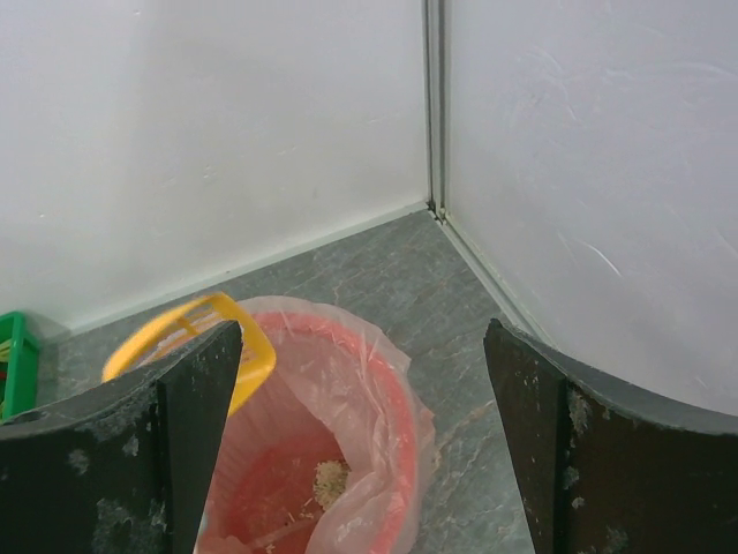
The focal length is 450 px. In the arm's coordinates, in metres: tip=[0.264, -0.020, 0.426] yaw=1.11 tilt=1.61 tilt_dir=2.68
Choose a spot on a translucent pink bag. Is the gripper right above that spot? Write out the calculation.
Translucent pink bag: at (337, 398)
Going straight down, the gripper lands at: (406, 502)
Error right in the picture ≈ -0.061 m
Error up in the picture ≈ 0.106 m
Picture right, in the arm's axes = (cos(yaw), sin(yaw)) = (cos(1.11), sin(1.11)) = (0.445, 0.896)
Picture up, in the arm's axes = (-sin(yaw), cos(yaw)) = (-0.896, 0.445)
Move = error right * picture right + error up * picture up = -0.061 * (0.445, 0.896) + 0.106 * (-0.896, 0.445) = (-0.122, -0.007) m
Target = tip + move = (0.264, -0.020) + (-0.122, -0.007) = (0.142, -0.027) m
Length of the move = sqrt((-0.122)^2 + (-0.007)^2) = 0.122 m
Lined up (within 0.02 m)? 0.122 >= 0.02, so no
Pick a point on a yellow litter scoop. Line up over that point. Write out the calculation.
Yellow litter scoop: at (170, 329)
Going straight down, the gripper lands at: (406, 502)
Error right in the picture ≈ -0.140 m
Error up in the picture ≈ 0.084 m
Picture right, in the arm's axes = (cos(yaw), sin(yaw)) = (cos(1.11), sin(1.11)) = (0.445, 0.896)
Picture up, in the arm's axes = (-sin(yaw), cos(yaw)) = (-0.896, 0.445)
Move = error right * picture right + error up * picture up = -0.140 * (0.445, 0.896) + 0.084 * (-0.896, 0.445) = (-0.138, -0.088) m
Target = tip + move = (0.264, -0.020) + (-0.138, -0.088) = (0.126, -0.108) m
Length of the move = sqrt((-0.138)^2 + (-0.088)^2) = 0.164 m
Lined up already (within 0.02 m)? 0.164 >= 0.02, so no
